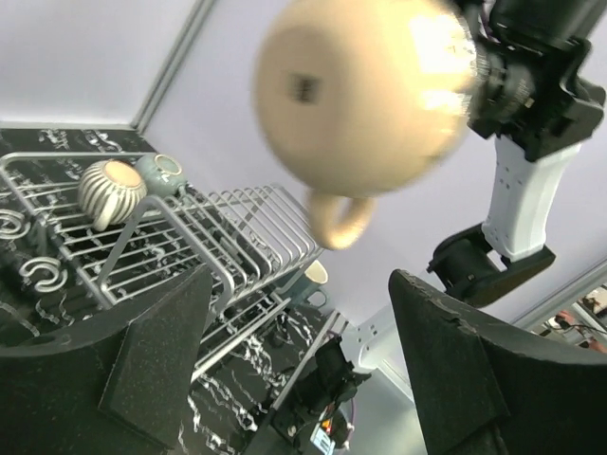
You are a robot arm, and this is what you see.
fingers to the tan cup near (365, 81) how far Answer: roughly 8.0 centimeters
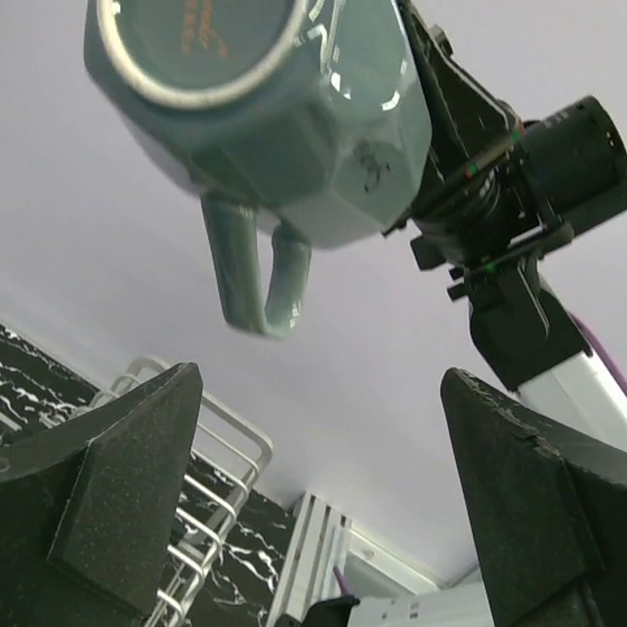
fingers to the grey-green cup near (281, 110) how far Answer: roughly 7.7 centimeters
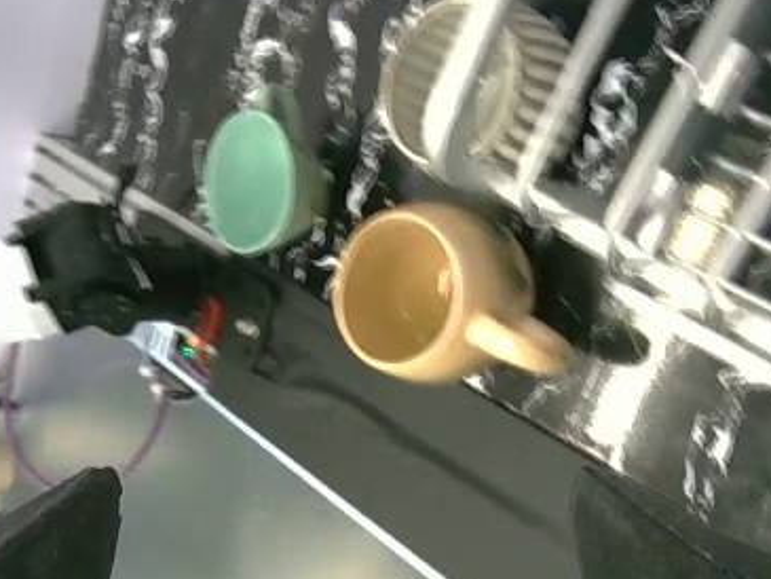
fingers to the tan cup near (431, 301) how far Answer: roughly 35.3 centimeters
